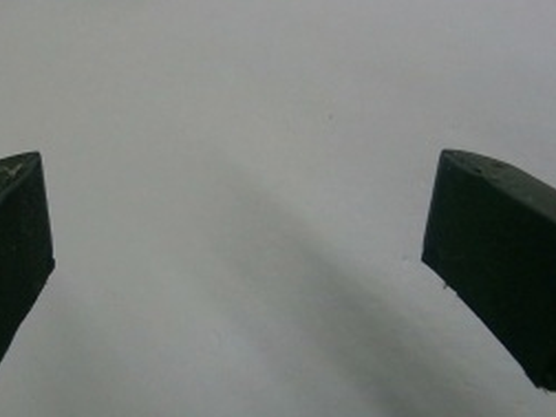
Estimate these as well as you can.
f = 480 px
Input: What's the depth to the spot at x=239, y=122?
Output: 184 mm
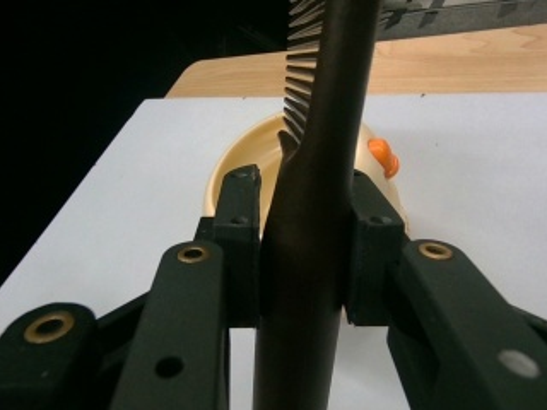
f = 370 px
Input: What's the depth to the spot at x=188, y=217?
Output: 357 mm
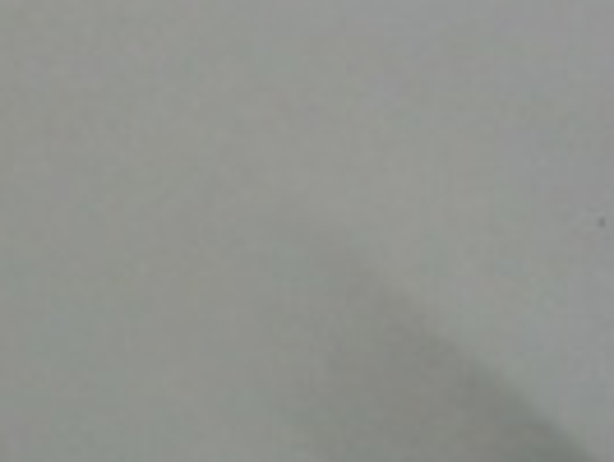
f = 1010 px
Input: What's the depth to the spot at x=99, y=71?
Output: 211 mm
